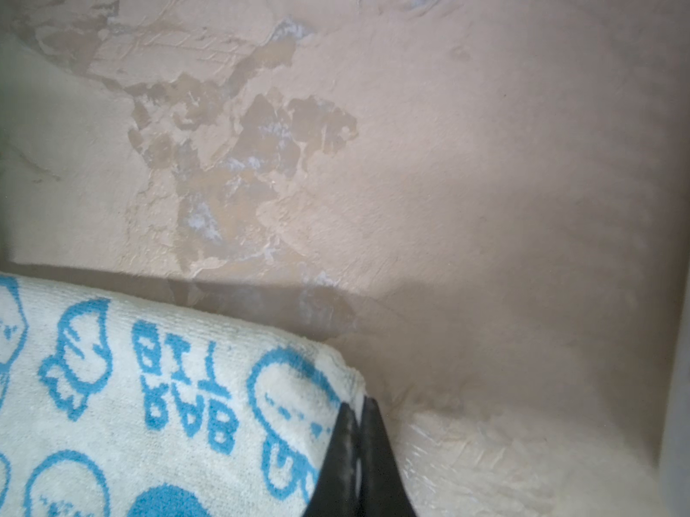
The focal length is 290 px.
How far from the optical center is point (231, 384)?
12.4 centimetres

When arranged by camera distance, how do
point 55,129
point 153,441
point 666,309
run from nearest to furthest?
1. point 666,309
2. point 153,441
3. point 55,129

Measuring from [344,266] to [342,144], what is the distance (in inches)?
2.18

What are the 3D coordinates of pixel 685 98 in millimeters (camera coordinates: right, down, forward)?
(140, -62, 112)

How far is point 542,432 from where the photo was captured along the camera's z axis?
4.50 inches

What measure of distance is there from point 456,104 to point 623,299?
10.4 cm

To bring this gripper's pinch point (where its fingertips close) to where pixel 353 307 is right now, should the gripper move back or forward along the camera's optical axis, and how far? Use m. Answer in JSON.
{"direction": "forward", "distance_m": 0.039}

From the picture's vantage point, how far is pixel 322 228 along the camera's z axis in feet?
0.457

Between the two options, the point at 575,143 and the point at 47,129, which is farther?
the point at 47,129

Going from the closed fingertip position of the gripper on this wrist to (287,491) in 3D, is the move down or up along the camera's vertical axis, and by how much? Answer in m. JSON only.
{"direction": "down", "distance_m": 0.039}

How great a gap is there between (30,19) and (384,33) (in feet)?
0.728

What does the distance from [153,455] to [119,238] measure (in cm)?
10.3

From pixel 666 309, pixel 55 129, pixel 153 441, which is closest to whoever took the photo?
pixel 666 309

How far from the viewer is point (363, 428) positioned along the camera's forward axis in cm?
8.0

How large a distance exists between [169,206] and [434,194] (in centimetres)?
13.5

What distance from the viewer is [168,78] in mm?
164

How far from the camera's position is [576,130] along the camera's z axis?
4.72 inches

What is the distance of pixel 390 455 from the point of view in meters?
0.070

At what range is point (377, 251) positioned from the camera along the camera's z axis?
133mm

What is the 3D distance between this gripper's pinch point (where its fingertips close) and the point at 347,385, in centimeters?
1.1

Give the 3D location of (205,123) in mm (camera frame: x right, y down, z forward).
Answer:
(-73, -67, 157)

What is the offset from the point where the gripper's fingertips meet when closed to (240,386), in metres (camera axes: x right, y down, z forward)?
(-0.046, 0.000, 0.028)

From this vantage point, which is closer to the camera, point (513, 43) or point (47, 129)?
point (513, 43)

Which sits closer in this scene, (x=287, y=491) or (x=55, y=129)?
(x=287, y=491)

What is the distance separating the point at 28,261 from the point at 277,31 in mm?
184

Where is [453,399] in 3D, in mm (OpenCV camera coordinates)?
(46, 56, 122)

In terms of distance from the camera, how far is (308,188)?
14.2 cm
